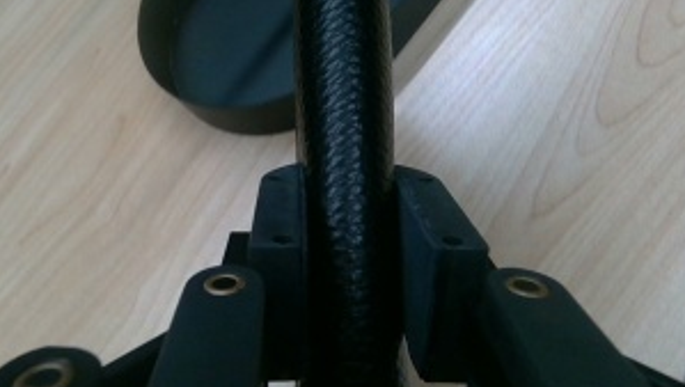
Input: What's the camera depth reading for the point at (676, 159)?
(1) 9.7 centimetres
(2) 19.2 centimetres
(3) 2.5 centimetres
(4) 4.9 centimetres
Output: 2
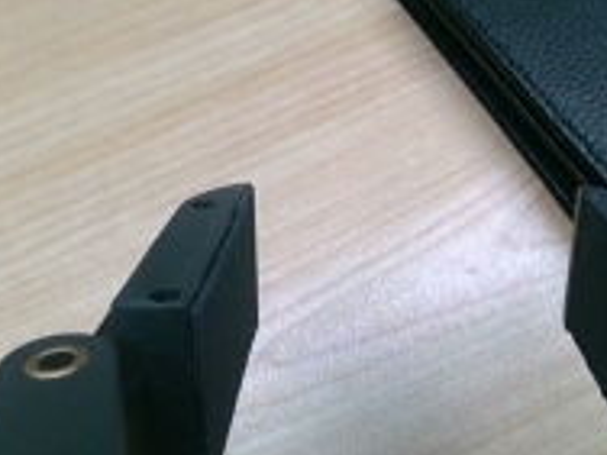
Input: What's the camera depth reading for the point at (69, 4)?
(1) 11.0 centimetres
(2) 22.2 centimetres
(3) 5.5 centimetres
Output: 2
